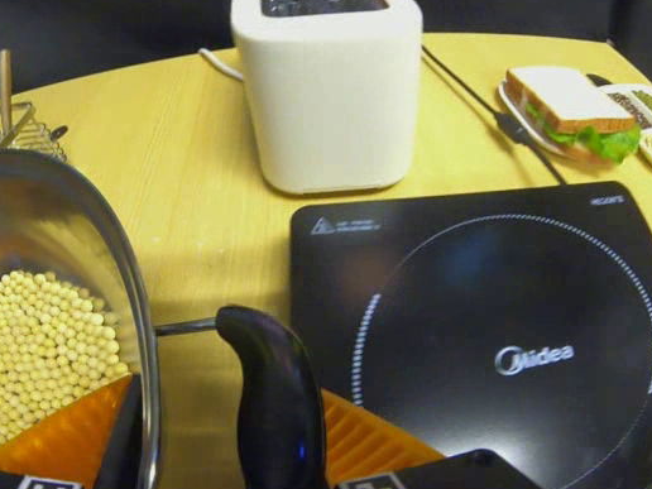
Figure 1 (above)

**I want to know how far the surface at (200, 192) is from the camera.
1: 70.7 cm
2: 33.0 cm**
2

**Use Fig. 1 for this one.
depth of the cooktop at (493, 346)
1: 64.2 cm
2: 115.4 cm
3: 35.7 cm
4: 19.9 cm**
4

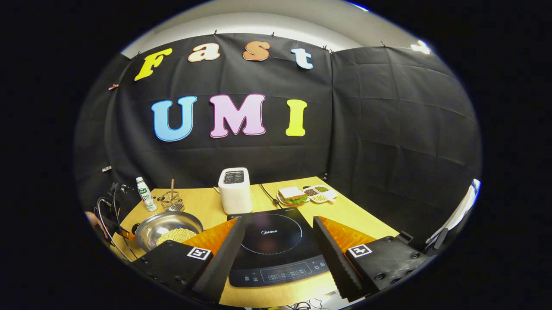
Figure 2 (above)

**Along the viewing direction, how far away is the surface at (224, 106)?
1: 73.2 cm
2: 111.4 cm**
1

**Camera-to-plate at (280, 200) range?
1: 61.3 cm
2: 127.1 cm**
1

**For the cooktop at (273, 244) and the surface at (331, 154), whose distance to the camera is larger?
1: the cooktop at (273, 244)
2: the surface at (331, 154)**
2

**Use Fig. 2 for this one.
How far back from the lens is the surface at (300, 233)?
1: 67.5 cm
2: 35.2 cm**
2

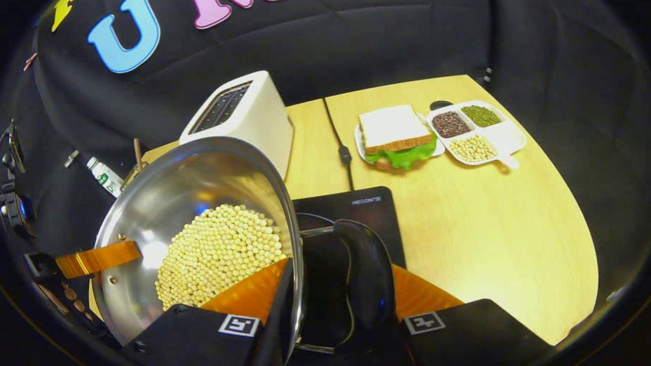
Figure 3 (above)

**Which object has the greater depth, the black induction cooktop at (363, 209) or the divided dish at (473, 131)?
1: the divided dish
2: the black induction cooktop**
1

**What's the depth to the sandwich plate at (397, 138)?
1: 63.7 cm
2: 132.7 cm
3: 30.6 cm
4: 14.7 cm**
3

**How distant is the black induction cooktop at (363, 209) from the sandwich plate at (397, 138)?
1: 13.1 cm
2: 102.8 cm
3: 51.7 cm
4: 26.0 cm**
1

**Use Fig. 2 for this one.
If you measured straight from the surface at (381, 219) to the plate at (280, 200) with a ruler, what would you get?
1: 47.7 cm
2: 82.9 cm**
2

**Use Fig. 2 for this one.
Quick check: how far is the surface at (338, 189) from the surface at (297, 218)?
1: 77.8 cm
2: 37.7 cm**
1

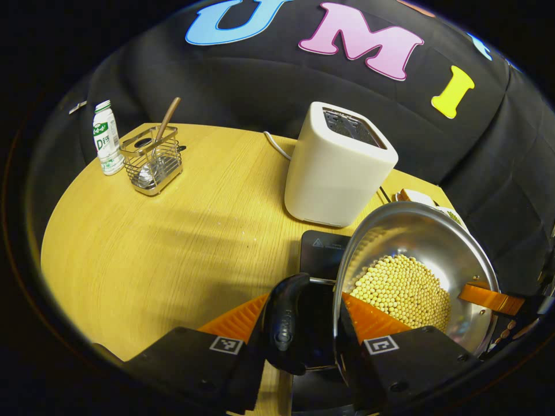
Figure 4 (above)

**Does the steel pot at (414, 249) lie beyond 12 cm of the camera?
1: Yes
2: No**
1

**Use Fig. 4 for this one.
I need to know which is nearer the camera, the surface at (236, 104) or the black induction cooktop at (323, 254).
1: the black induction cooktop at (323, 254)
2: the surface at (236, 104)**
1

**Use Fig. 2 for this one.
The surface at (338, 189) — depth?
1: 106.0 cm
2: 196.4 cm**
1

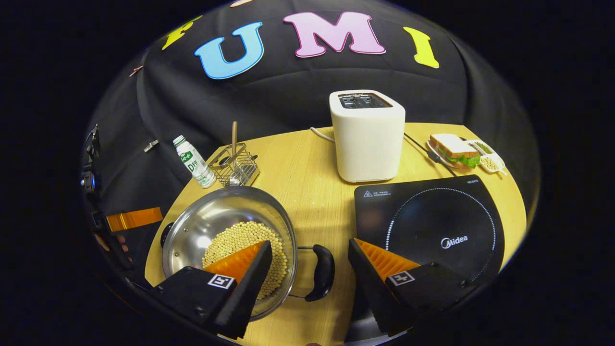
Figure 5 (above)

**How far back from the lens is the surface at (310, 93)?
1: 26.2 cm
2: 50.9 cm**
2

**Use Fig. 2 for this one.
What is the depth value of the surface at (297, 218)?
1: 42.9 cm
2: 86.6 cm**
1

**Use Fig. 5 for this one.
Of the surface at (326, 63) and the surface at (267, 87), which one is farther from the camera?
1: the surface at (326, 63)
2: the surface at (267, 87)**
2

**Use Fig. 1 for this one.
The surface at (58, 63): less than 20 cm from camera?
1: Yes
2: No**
2

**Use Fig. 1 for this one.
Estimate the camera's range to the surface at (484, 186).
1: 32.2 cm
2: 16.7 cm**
1

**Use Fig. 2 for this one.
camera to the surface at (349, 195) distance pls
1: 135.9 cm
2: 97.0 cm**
2

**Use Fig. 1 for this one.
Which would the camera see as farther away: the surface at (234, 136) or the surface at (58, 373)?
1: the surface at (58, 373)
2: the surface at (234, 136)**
2

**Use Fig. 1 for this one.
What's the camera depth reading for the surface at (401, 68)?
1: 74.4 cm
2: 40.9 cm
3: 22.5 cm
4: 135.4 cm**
3

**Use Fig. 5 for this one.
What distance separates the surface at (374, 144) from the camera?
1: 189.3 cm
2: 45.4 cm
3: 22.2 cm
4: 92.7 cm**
3

